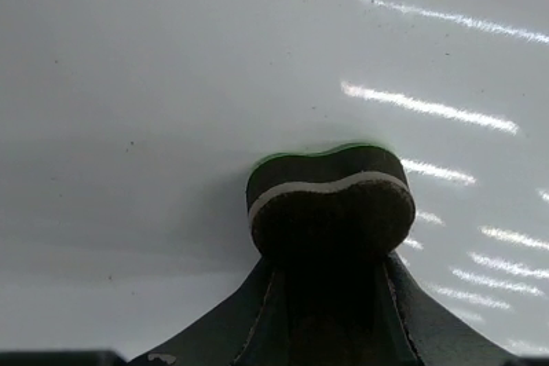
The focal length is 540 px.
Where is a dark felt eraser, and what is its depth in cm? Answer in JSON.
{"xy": [329, 201], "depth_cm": 11.8}
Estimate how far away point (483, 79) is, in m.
0.130
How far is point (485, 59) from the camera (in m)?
0.127
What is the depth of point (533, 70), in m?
0.131
